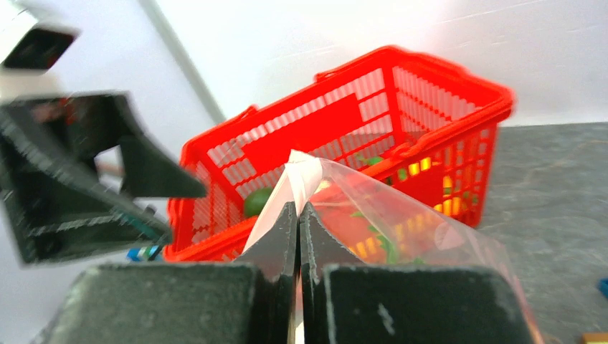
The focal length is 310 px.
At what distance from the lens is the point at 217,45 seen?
0.890 metres

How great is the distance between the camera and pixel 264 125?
0.602m

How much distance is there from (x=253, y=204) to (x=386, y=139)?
316 millimetres

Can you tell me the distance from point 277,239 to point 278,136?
530 mm

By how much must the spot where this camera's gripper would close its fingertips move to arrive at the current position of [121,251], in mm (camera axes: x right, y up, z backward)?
(-120, -36, -57)

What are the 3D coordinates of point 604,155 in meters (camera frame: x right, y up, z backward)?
(0.505, 0.030, -0.516)

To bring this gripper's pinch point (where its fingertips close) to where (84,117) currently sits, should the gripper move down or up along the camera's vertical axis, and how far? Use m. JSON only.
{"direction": "up", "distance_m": 0.061}

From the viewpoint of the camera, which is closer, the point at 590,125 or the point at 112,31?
the point at 590,125

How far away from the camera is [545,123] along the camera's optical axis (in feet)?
2.024

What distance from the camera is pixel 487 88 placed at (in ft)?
1.206

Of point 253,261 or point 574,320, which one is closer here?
point 253,261

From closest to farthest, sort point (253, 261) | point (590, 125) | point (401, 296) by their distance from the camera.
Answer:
point (401, 296) < point (253, 261) < point (590, 125)

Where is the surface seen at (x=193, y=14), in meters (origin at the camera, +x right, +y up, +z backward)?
(-0.300, 0.438, -0.850)

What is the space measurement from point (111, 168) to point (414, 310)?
26.04 inches

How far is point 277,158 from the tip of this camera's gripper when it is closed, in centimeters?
49.4

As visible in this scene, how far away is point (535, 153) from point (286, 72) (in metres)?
0.602

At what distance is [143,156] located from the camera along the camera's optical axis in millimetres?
284

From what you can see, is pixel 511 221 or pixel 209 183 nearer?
pixel 511 221

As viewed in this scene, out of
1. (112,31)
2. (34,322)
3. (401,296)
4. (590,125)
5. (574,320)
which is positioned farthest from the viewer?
(112,31)

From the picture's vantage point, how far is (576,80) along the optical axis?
56.4cm

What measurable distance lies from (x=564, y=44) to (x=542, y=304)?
0.446 metres

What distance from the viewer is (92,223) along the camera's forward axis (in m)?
0.199

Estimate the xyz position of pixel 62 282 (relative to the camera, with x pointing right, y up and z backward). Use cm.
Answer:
(-57.7, -26.4, -73.8)

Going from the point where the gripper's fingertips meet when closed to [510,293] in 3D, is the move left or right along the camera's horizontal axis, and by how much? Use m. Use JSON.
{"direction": "right", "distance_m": 0.024}

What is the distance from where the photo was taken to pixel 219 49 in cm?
90.0

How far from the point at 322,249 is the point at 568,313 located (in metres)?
0.450

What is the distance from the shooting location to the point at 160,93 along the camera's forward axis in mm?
921
